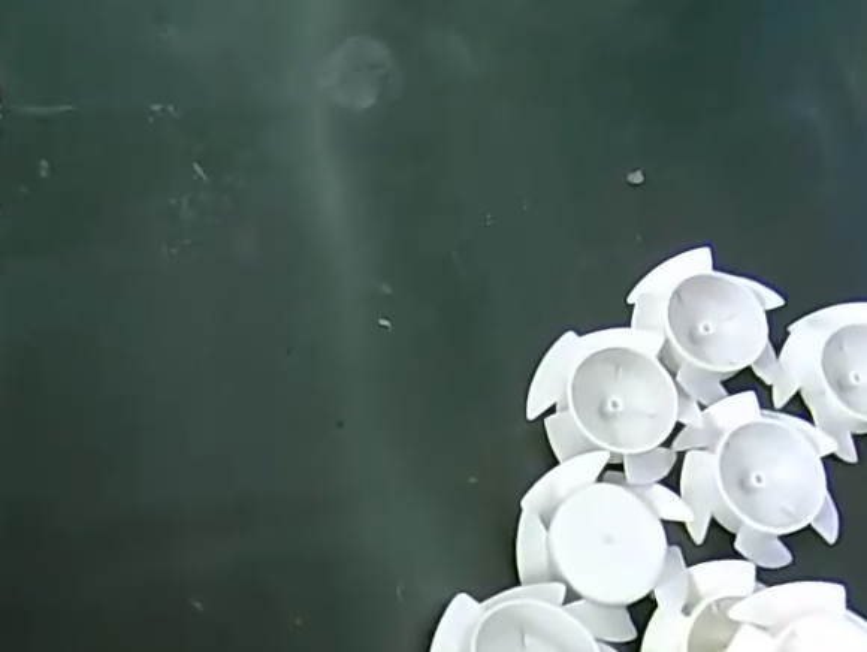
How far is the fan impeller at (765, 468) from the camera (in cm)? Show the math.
Edges: (754, 393), (754, 564)
Physical size: about 4.3 cm
Apparent size = 564 - 393 = 171 px
Focal length: about 850 px
Distance from the camera = focal length * physical size / apparent size = 850 * 4.3 / 171 = 21.4 cm
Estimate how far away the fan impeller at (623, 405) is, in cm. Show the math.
Edges: (525, 409), (700, 410)
Physical size: about 4.4 cm
Apparent size = sqrt((700 - 525)^2 + (410 - 409)^2) = 175 px
Distance from the camera = focal length * physical size / apparent size = 850 * 4.4 / 175 = 21.4 cm
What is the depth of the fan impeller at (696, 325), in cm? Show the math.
Edges: (667, 259), (769, 383)
Physical size: about 4.3 cm
Apparent size = sqrt((769 - 667)^2 + (383 - 259)^2) = 161 px
Distance from the camera = focal length * physical size / apparent size = 850 * 4.3 / 161 = 22.7 cm
